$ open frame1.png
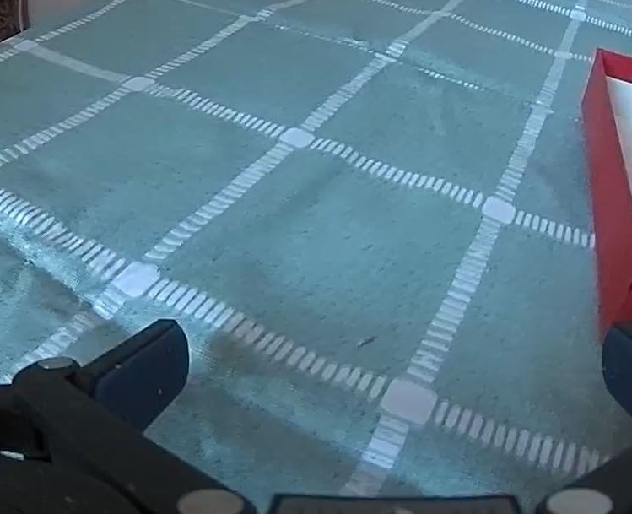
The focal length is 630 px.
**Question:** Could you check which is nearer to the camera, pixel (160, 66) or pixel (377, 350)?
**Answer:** Pixel (377, 350) is in front.

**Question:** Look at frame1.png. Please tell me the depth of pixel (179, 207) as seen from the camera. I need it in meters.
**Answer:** Depth: 0.220 meters.

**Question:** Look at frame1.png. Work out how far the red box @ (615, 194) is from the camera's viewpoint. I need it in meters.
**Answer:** Estimated at 0.202 meters.

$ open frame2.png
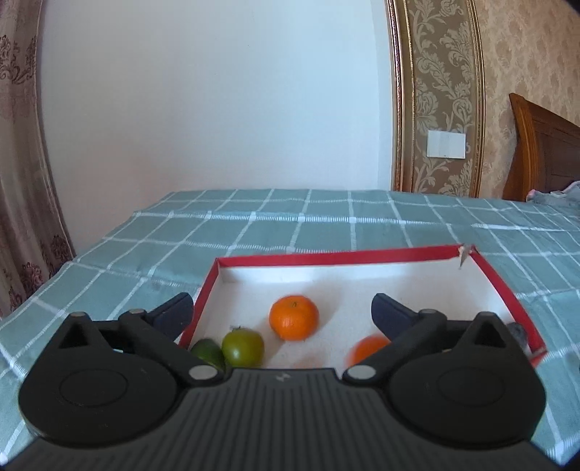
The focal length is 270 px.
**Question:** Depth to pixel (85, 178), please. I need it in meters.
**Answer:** I'd estimate 0.761 meters.

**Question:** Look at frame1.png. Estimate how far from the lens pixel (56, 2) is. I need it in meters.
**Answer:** 0.917 meters or so.

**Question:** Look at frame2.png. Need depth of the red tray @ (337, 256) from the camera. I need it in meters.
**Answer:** 0.302 meters.

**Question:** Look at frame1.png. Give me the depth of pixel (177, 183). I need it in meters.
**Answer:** 0.230 meters from the camera.

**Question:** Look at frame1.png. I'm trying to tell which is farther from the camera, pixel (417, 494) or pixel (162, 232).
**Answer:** Pixel (162, 232) is the more distant one.

